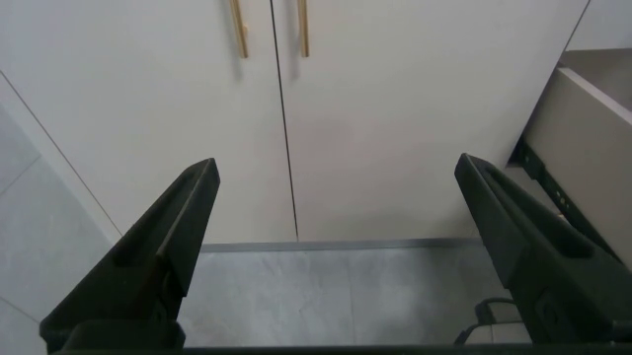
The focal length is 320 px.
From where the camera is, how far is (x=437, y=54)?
0.435 m

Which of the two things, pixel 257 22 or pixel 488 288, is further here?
pixel 488 288

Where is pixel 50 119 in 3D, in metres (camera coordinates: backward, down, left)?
(-0.490, -0.096, 0.410)

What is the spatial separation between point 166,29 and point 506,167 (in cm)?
59.6

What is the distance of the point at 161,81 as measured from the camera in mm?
452

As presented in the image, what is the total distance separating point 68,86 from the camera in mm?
454

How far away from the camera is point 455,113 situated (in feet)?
1.637

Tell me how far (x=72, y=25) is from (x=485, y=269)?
90.5cm

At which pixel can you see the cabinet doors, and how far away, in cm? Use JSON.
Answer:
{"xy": [289, 107], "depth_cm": 48.6}

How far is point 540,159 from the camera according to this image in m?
0.513

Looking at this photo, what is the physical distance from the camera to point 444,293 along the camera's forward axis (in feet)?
2.371

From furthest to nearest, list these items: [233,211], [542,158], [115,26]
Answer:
1. [233,211]
2. [542,158]
3. [115,26]

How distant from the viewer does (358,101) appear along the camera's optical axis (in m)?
0.480

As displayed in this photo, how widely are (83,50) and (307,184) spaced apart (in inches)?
15.36

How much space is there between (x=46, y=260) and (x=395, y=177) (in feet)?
2.103

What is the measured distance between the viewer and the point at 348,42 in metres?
0.421

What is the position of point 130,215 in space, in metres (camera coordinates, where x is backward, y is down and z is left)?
(-0.643, 0.069, 0.372)

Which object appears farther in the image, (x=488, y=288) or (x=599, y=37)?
(x=488, y=288)

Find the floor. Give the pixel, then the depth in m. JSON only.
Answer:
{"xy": [336, 286], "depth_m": 0.744}
